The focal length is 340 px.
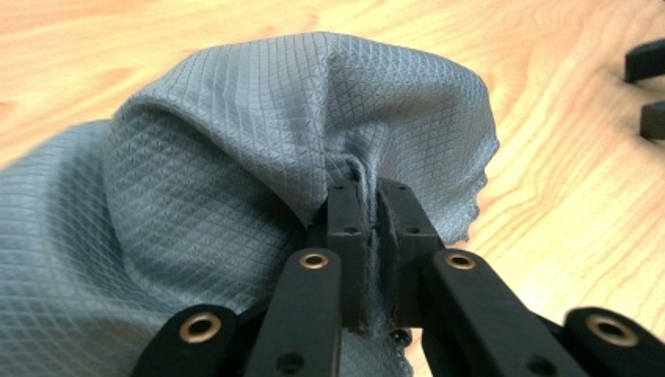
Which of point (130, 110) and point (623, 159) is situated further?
point (623, 159)

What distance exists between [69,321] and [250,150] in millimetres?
55

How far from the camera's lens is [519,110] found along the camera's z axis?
0.653ft

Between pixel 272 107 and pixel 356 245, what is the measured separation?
0.146ft

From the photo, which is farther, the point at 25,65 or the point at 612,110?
the point at 612,110

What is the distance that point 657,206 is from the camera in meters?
0.17

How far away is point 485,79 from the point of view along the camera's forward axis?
211 mm

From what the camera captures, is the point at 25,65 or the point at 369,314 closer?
the point at 369,314

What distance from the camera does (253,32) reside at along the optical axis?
0.20 meters

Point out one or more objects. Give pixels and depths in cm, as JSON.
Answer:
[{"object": "crumpled grey cloth", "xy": [236, 157], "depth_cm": 8.4}]

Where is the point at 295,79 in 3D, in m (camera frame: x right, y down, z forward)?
(-0.010, -0.030, 0.094)

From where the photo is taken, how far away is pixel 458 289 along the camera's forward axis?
60 millimetres

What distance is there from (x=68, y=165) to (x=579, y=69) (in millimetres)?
296

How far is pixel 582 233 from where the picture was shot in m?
0.16

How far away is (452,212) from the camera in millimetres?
123

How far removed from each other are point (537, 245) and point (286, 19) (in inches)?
7.39

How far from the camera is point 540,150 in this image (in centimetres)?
18.3

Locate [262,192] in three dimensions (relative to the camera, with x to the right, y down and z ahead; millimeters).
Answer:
(-19, 1, 93)
